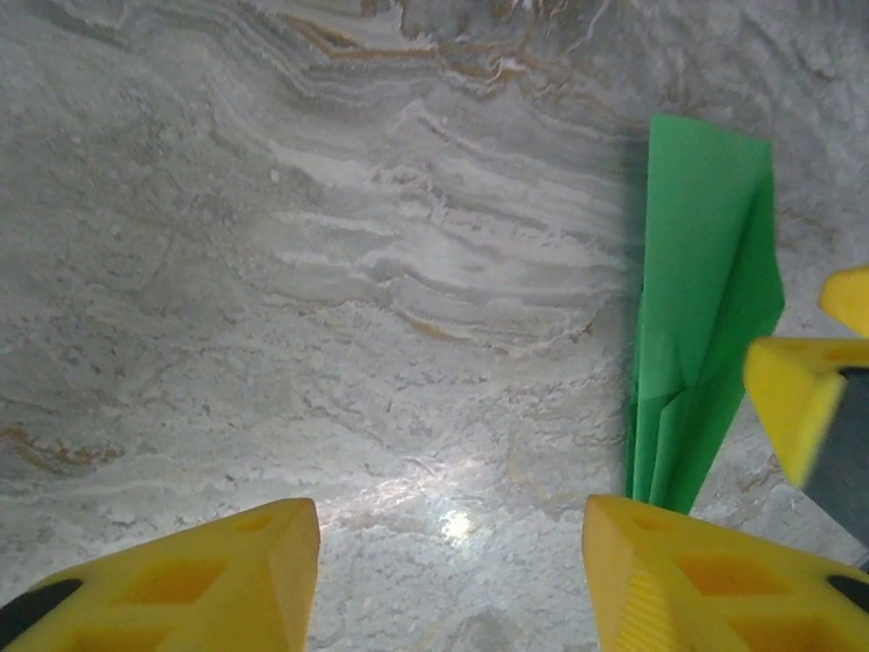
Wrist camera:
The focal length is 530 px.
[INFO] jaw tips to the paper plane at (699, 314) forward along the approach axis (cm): 12.2
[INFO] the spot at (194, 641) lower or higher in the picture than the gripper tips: lower
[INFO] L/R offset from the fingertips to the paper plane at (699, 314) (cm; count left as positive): -9.8
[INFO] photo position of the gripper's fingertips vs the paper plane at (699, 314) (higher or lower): lower
